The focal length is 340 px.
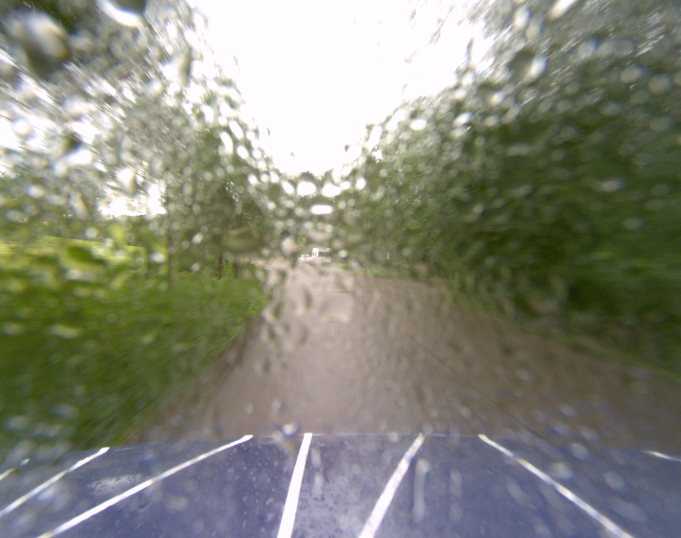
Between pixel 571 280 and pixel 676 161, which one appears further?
pixel 571 280

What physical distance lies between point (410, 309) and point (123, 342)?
8038 millimetres

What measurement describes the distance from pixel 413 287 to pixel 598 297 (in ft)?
44.6

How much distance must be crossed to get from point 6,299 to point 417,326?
28.5 ft

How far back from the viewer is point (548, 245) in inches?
252

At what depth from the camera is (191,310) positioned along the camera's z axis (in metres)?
7.95

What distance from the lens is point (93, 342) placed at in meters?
4.84

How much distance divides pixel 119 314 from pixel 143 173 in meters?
2.85

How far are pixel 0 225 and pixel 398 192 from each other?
20.0 m

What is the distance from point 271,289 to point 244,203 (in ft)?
20.9

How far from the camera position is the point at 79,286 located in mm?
8742

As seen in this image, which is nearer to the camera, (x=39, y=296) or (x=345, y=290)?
(x=39, y=296)

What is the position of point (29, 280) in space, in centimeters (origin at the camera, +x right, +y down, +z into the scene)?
(-824, 32, 821)

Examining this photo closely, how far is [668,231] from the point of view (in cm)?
409

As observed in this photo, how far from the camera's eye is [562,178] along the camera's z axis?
646 centimetres

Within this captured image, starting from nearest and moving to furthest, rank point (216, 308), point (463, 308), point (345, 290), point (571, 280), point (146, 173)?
1. point (146, 173)
2. point (571, 280)
3. point (216, 308)
4. point (463, 308)
5. point (345, 290)

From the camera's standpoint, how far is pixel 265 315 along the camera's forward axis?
1064 centimetres

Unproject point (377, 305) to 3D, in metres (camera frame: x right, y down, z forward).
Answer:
(1.16, 1.24, 11.67)

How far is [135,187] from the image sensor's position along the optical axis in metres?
8.74

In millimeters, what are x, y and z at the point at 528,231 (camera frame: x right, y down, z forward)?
(3184, -650, 6162)

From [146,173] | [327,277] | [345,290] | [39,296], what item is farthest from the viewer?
[327,277]

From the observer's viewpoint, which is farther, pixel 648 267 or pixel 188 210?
pixel 188 210

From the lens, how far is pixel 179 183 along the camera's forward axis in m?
17.7
